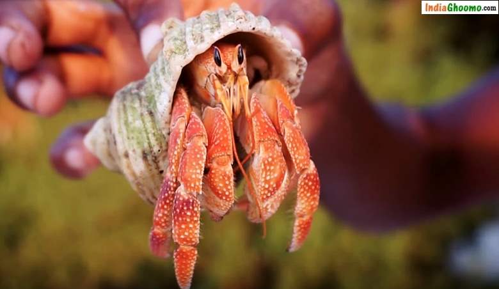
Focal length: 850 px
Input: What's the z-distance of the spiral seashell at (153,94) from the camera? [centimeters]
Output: It's roughly 25.1 centimeters from the lens.
